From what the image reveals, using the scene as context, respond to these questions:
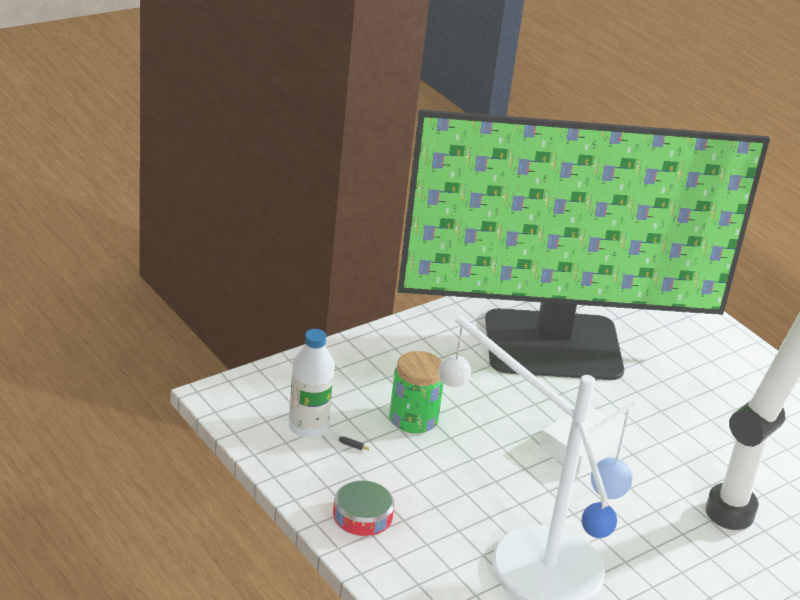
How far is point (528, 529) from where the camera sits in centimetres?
221.7

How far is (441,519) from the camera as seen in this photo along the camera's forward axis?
2237 mm

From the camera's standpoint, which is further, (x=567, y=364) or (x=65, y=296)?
(x=65, y=296)

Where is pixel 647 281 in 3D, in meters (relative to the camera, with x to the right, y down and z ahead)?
(0.396, -0.030, 2.527)

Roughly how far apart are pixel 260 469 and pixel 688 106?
3.347 metres

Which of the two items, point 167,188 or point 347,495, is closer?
point 347,495

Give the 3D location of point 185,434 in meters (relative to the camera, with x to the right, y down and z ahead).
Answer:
(-0.500, 0.314, 3.679)

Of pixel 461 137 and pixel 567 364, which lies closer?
pixel 461 137

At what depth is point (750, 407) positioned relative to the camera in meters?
2.180

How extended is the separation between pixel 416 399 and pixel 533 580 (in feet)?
1.136

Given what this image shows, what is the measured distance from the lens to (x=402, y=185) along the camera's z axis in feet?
10.913

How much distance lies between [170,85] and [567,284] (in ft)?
4.985

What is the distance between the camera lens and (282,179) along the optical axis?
340.0 cm

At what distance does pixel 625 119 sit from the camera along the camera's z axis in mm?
5172

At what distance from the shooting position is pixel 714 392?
2.543 metres

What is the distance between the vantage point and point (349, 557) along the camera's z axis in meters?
2.157

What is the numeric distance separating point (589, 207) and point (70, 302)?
6.497ft
